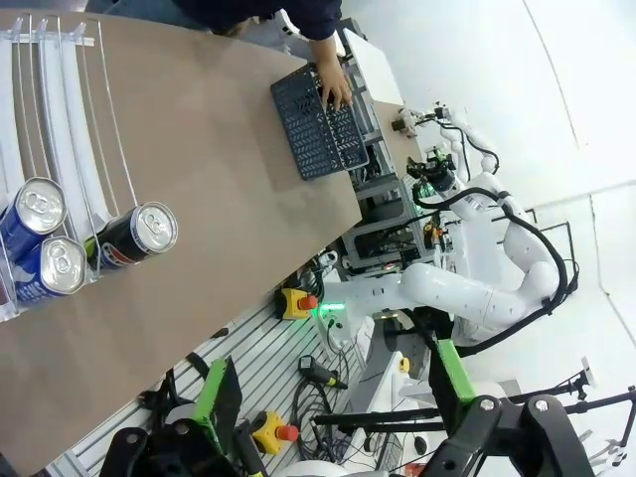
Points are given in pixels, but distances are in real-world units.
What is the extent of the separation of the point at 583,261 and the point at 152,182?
15.435 ft

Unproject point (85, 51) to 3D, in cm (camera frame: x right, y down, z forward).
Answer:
(-37.6, -32.3, 40.9)

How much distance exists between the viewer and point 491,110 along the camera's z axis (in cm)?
371.7

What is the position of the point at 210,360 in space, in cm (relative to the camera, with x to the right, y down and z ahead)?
(-24.1, 21.7, 70.7)

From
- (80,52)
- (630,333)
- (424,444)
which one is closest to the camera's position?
(80,52)

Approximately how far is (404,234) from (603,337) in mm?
2489

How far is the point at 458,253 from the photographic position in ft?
9.133

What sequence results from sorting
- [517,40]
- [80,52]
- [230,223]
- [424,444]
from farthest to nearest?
[517,40], [424,444], [230,223], [80,52]

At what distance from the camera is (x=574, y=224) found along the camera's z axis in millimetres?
3613

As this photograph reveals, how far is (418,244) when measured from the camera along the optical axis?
9.133ft

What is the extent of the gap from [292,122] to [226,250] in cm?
43.0

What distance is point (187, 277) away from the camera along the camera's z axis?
1.786ft

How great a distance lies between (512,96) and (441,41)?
3.566ft

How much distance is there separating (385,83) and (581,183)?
102.73 inches

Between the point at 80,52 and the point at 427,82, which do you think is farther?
the point at 427,82

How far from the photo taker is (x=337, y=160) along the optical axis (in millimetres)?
871

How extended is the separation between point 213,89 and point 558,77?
4.200 m

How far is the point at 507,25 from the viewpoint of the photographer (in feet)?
10.589

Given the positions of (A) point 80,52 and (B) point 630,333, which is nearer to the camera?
(A) point 80,52

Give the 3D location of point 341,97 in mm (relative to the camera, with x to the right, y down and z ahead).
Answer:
(42, -411, 867)

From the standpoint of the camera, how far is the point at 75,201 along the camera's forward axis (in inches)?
15.08

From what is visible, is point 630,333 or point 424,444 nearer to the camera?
point 424,444

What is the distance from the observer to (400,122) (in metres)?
2.894
